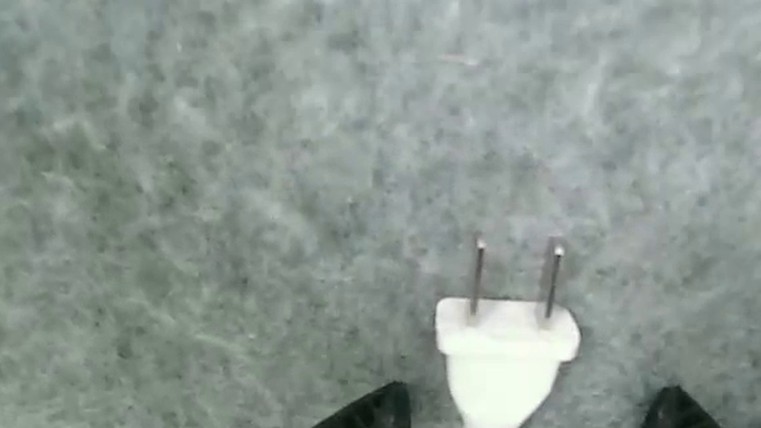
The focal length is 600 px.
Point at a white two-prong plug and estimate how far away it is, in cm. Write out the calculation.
Location: (506, 348)
Endpoints: (447, 373), (577, 351)
Apparent size = √((577 - 447)² + (373 - 351)²) = 132 px
Real size ≈ 2.5 cm
Depth = focal length · real size / apparent size = 600 · 2.5 / 132 = 11.4 cm
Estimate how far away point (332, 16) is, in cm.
9.8
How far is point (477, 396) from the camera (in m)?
0.117
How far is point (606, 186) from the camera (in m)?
0.108
